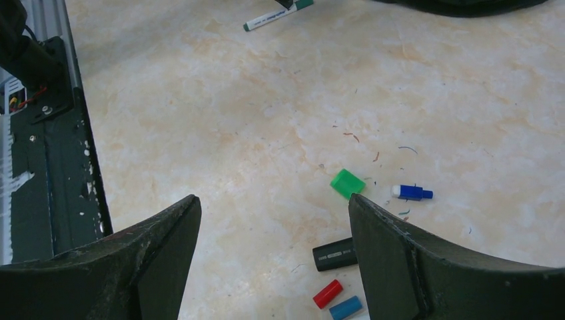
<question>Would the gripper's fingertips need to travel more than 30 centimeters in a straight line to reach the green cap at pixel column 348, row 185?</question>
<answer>No</answer>
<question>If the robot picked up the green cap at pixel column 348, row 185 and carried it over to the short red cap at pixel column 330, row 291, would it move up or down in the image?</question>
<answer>Down</answer>
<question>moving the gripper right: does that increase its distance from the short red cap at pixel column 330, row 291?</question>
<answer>No</answer>
